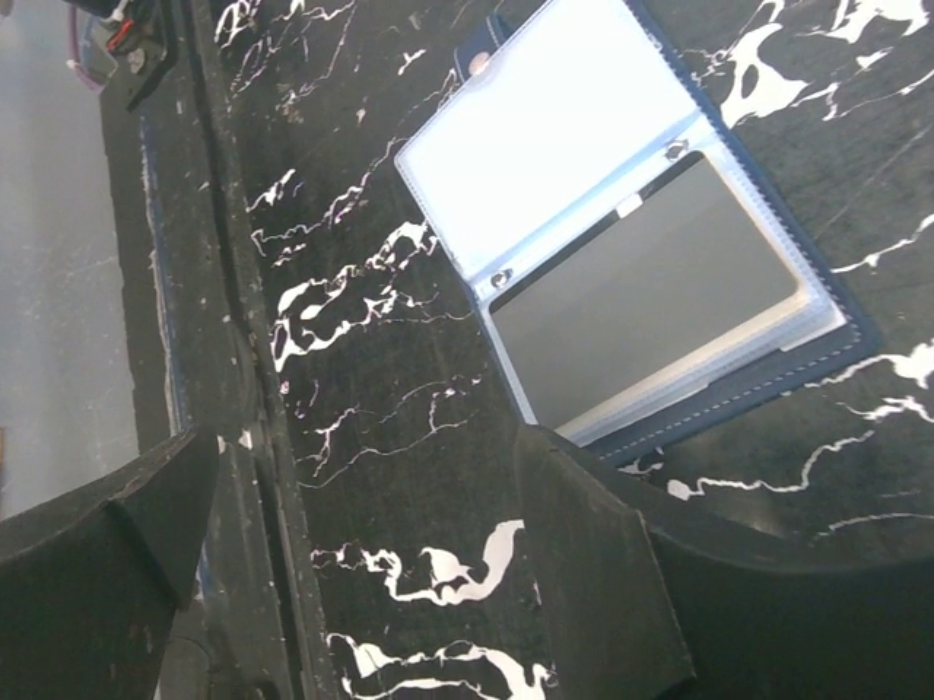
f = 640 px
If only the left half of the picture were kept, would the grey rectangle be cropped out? yes
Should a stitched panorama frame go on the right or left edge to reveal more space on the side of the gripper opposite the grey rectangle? left
